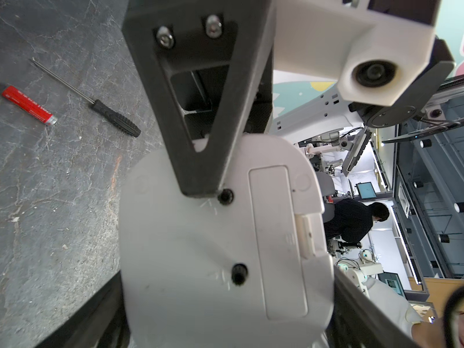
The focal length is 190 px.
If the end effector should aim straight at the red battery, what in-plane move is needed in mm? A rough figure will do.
226 millimeters to the left and 64 millimeters up.
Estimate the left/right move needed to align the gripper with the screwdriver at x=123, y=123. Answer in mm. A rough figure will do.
160 millimeters to the left, roughly.
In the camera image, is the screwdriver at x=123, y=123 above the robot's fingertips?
Yes.
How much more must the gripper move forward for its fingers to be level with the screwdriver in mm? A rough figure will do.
The screwdriver: 240 millimeters.
